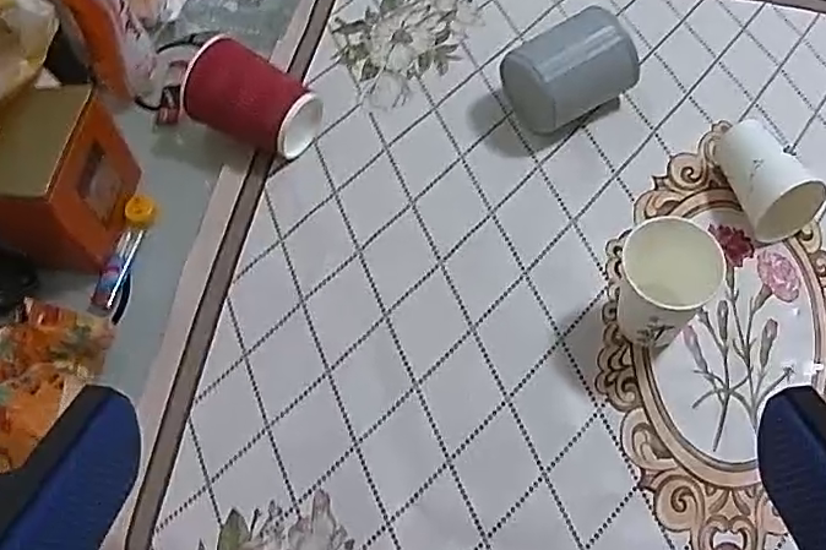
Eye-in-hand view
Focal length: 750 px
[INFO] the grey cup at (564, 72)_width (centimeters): 7.9
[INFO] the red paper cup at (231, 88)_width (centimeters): 7.1
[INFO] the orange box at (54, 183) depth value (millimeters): 525
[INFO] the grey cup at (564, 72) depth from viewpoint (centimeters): 62.3
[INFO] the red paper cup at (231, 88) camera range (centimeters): 63.0
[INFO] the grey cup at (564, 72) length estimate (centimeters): 12.1
